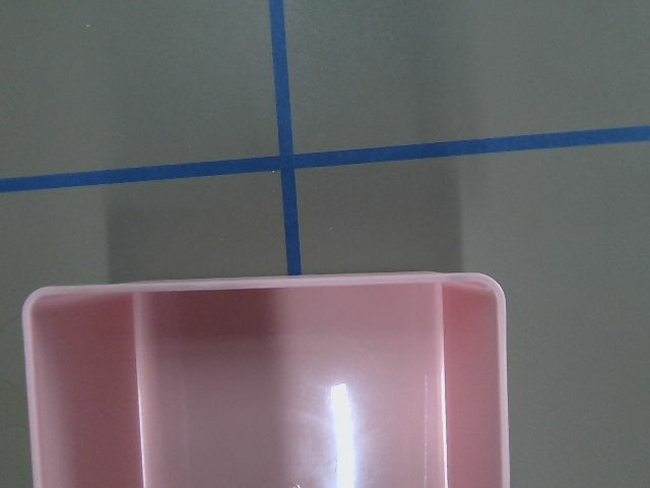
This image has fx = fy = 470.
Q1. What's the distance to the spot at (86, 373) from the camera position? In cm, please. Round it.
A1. ~29 centimeters

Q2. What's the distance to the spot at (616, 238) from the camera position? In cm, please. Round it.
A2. ~33 centimeters

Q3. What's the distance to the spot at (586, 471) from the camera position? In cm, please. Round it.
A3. ~34 centimeters

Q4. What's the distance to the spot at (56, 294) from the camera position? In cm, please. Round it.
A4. ~25 centimeters

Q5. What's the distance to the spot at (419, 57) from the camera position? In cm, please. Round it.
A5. ~33 centimeters

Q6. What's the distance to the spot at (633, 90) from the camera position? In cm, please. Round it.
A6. ~32 centimeters

